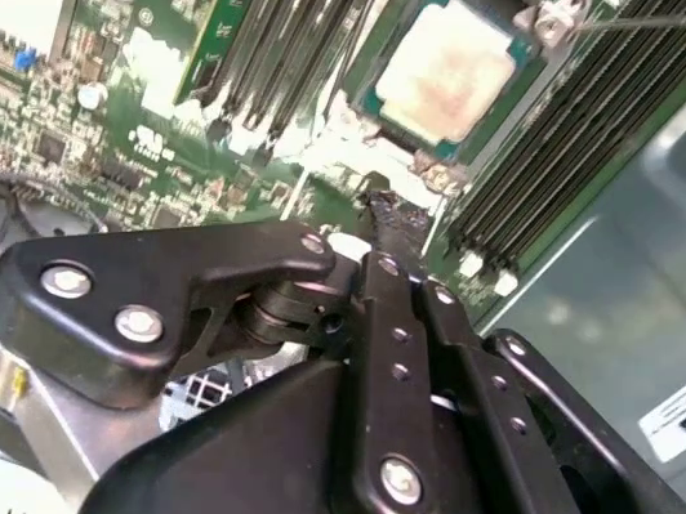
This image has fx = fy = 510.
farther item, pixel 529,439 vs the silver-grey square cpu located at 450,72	The silver-grey square cpu located at 450,72.
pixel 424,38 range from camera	19.1 cm.
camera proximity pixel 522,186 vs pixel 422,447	Pixel 422,447.
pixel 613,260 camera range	20.5 cm.
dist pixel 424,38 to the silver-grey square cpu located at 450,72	1.6 cm.
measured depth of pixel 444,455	8.0 cm.
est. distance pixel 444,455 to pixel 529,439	1.4 cm.
